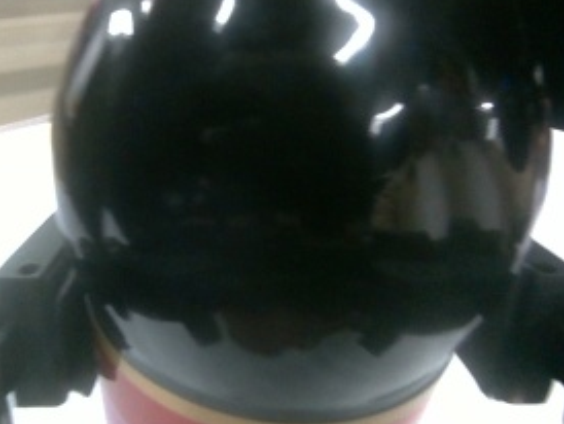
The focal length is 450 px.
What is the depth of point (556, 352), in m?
0.070
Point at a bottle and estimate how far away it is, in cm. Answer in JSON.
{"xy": [303, 132], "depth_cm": 4.9}
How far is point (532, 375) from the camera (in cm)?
7.3
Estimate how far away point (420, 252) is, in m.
0.054
